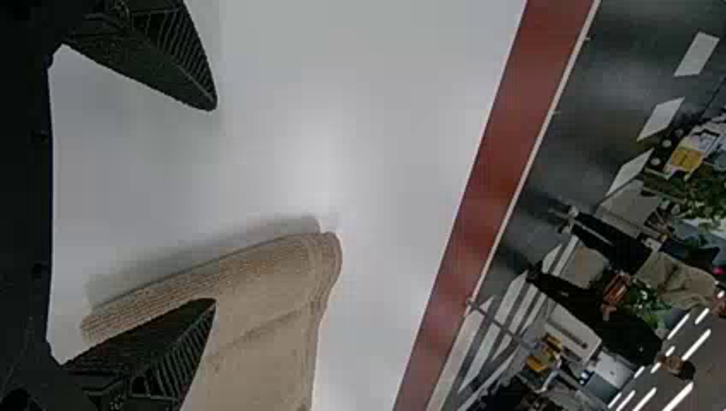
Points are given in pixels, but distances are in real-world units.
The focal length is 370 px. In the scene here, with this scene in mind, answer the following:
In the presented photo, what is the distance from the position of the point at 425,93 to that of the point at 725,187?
947.0 centimetres

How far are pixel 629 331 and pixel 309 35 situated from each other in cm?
515.6

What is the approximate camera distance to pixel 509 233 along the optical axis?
3556 millimetres

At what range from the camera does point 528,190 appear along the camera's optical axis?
329.6cm

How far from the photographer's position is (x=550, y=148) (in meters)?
3.160

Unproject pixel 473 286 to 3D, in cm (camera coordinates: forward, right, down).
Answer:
(360.7, 107.3, 80.7)

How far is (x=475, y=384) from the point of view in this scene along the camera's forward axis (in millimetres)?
6087

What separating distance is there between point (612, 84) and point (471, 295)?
94.44 inches

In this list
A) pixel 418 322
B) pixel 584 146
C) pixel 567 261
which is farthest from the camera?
pixel 567 261

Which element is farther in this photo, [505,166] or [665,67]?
[665,67]

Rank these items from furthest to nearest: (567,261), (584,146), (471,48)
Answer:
(567,261), (584,146), (471,48)

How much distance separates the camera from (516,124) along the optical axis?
2.486 meters

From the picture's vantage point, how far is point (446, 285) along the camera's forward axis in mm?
3112

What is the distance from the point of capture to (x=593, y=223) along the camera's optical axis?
4.785 metres

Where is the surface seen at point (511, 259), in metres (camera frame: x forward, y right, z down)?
(4.011, 1.603, 0.601)

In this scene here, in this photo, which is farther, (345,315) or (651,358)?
(651,358)

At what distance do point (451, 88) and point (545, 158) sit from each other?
10.566ft

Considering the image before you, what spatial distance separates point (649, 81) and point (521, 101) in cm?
312.8

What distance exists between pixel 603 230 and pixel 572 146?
1776 millimetres

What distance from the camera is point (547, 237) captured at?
4.612m

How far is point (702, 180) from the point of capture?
7.112 m

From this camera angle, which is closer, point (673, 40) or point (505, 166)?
point (505, 166)

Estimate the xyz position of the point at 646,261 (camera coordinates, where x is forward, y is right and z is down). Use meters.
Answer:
(4.304, 3.320, 0.670)
